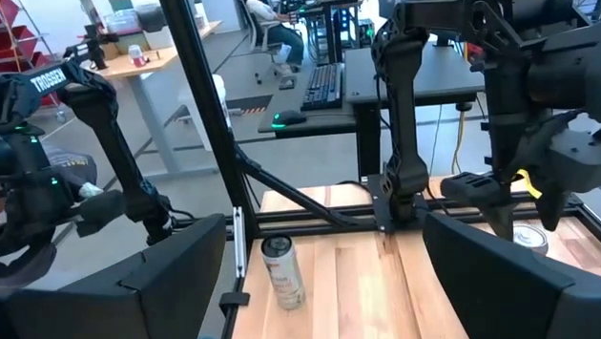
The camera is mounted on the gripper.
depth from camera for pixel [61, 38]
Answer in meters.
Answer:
Around 4.19m.
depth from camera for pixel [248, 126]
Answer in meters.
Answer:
Around 3.24m.
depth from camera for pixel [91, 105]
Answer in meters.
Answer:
Around 0.59m.
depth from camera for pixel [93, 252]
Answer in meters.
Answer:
Around 1.97m.
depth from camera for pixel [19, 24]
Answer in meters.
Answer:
Around 3.92m.
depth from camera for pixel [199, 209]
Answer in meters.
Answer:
Around 2.23m.
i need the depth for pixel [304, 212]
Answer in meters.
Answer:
Around 0.78m.
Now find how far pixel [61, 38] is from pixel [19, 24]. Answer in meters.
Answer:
Around 0.42m.
